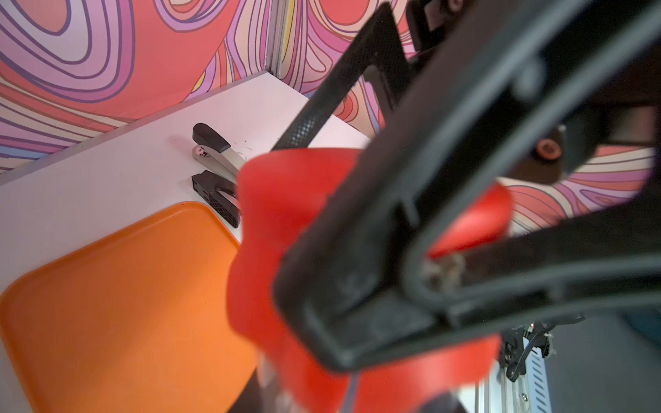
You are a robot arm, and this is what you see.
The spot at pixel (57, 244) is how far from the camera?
about 29 centimeters

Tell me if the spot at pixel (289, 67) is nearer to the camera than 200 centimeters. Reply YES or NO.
YES

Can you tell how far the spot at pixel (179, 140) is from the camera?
about 44 centimeters

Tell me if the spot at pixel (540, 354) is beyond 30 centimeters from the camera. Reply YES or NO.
YES

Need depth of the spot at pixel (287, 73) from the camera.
about 74 centimeters

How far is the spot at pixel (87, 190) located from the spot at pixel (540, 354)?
about 79 centimeters

